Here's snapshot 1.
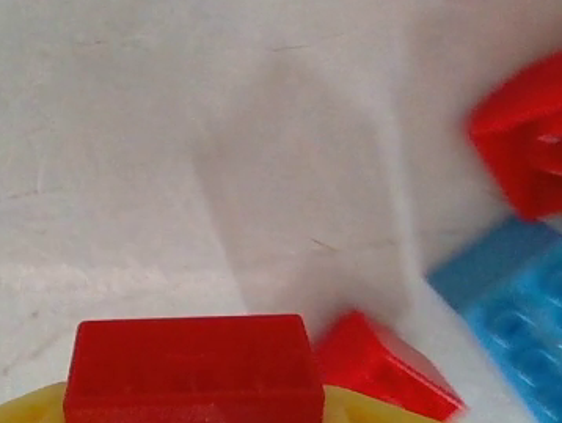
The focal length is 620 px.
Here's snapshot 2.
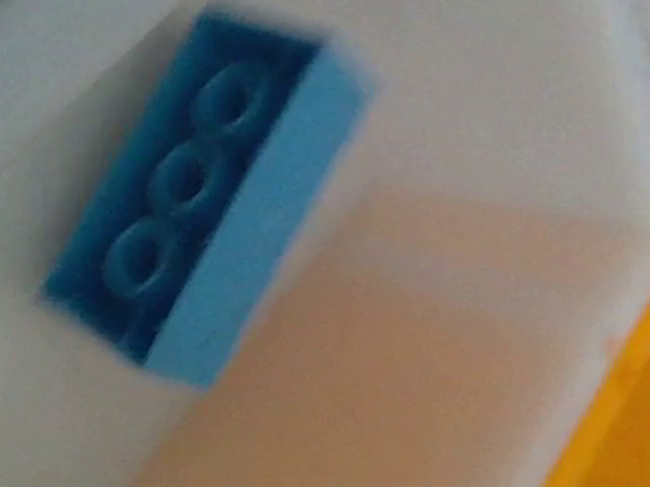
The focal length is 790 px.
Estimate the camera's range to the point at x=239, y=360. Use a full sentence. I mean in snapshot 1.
The depth of the point at x=239, y=360 is 8.0cm.
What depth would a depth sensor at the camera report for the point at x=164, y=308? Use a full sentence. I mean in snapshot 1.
The point at x=164, y=308 lies at roughly 15.6cm from the camera.
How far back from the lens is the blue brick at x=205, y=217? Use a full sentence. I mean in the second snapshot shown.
The blue brick at x=205, y=217 lies at roughly 13.5cm from the camera.
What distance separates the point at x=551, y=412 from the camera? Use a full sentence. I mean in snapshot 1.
Looking through the camera, the point at x=551, y=412 is about 17.9cm away.
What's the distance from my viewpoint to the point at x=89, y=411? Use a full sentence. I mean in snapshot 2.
The point at x=89, y=411 has a depth from the camera of 16.2cm.
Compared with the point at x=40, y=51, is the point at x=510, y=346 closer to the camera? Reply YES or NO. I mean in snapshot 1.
NO
